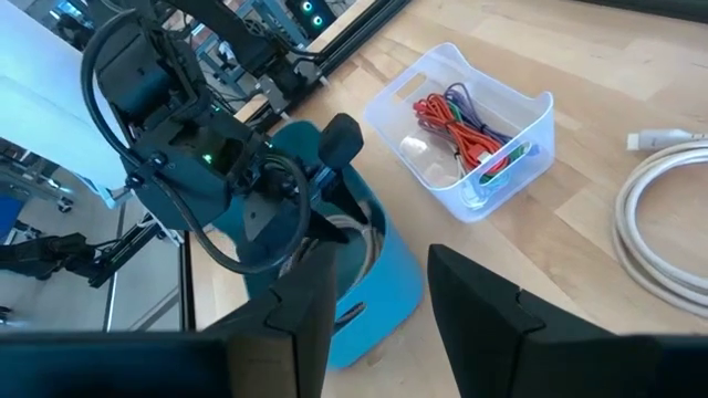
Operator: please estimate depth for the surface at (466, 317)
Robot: Roughly 3.1 inches from the viewpoint.
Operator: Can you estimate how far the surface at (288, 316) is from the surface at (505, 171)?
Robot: It's about 12.7 inches.
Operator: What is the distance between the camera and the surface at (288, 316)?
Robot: It's about 2.5 inches away.
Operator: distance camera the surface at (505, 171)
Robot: Its depth is about 13.4 inches.
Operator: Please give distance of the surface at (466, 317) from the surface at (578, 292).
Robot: I get 10.8 inches.
